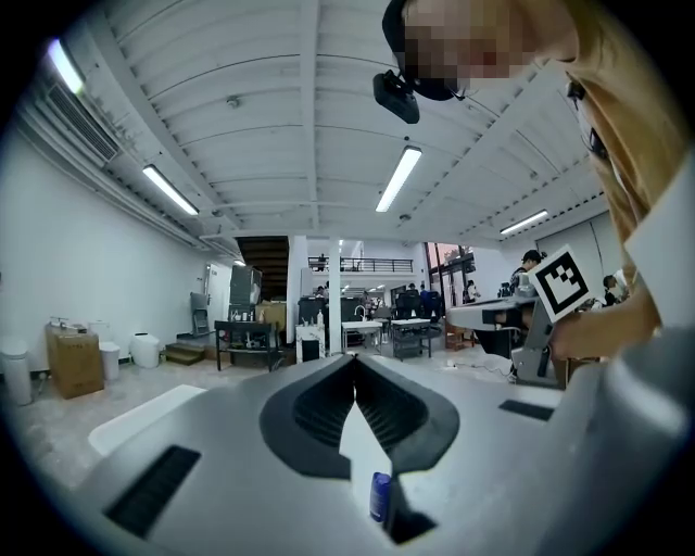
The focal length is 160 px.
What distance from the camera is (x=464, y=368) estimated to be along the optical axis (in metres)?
2.120

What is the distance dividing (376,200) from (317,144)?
1.378 metres

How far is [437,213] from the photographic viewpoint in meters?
3.015

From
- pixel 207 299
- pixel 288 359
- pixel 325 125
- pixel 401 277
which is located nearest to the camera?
pixel 325 125

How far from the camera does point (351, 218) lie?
10.655 feet

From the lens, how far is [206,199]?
1904mm

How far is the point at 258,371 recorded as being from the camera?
2.338 m

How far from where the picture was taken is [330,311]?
3.000 m

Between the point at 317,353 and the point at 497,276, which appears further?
the point at 497,276

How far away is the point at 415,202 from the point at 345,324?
2620 millimetres

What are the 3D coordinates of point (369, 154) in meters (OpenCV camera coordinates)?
(0.226, -1.492, 1.728)

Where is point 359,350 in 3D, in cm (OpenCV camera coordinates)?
(16.9, 144.7, 301.9)

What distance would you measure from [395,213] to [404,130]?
1756 millimetres

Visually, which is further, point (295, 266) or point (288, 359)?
point (295, 266)

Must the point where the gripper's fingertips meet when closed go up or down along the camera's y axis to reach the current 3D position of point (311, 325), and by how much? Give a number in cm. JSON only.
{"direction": "down", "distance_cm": 84.8}

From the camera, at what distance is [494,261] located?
14.447 feet

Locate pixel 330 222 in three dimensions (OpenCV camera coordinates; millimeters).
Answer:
(-438, -1151, 3355)

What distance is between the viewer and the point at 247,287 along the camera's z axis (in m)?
3.081

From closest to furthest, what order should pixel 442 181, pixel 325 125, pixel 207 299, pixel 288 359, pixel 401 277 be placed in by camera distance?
pixel 325 125 < pixel 442 181 < pixel 288 359 < pixel 207 299 < pixel 401 277

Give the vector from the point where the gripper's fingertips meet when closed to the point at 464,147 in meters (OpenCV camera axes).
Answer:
(1.370, -1.634, 1.333)

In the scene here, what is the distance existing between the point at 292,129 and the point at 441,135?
163.4cm

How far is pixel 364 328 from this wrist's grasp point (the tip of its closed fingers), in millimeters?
2929

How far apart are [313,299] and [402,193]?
8.423 feet

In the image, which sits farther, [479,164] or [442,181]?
[442,181]

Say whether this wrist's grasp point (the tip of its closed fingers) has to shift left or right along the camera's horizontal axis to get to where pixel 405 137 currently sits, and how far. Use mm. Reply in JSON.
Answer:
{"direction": "right", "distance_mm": 599}

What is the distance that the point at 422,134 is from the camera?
138.4 cm

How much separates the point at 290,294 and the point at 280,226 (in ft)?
4.713
